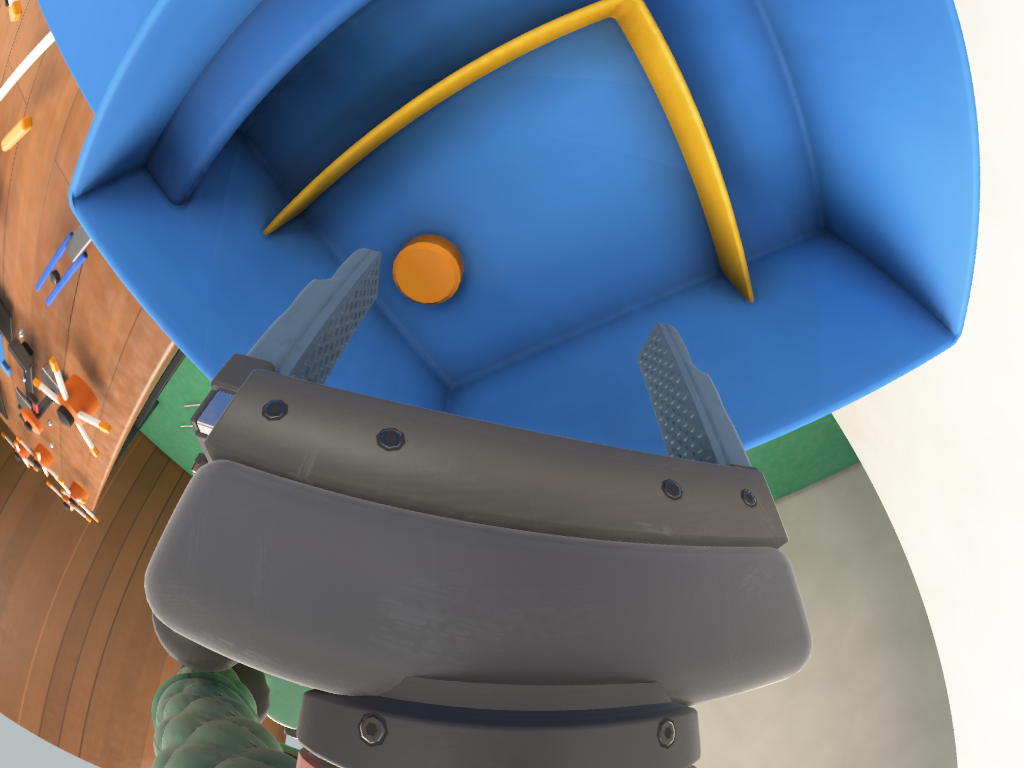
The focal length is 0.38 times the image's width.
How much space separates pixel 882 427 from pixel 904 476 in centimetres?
20.3

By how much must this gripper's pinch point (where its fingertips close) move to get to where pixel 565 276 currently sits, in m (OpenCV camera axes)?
(0.042, -0.059, 0.165)

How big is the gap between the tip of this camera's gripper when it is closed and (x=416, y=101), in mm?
149

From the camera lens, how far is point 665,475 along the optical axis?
6.9 centimetres

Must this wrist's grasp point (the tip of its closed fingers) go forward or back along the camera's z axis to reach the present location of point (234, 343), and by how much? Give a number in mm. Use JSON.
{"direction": "forward", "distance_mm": 41}

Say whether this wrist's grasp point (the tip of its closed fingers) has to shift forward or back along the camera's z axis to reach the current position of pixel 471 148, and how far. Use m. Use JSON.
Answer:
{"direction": "forward", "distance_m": 0.099}

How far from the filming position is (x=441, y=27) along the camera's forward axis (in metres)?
0.187

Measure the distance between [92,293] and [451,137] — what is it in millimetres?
604

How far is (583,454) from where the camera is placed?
68 millimetres

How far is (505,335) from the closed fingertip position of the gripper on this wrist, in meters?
0.207

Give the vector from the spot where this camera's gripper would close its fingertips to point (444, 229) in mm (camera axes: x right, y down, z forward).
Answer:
(-56, -92, 142)

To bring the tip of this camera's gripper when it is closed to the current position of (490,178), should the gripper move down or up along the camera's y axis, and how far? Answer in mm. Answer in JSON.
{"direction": "up", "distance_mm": 122}

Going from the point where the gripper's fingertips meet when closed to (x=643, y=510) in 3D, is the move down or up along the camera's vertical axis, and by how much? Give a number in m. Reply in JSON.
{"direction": "down", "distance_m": 0.052}

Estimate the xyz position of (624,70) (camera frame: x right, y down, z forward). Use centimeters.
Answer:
(7.8, -21.7, 20.3)

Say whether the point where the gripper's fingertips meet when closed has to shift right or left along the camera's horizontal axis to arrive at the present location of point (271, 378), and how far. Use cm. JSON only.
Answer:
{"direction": "left", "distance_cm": 4.6}

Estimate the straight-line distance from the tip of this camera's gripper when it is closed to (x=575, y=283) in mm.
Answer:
185

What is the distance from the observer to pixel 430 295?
0.307 m

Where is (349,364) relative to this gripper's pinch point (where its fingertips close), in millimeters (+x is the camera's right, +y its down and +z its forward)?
(-125, 16, 130)

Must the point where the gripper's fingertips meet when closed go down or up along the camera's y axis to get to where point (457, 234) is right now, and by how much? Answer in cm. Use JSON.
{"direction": "up", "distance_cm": 8.8}

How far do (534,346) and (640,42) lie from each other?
27.0cm
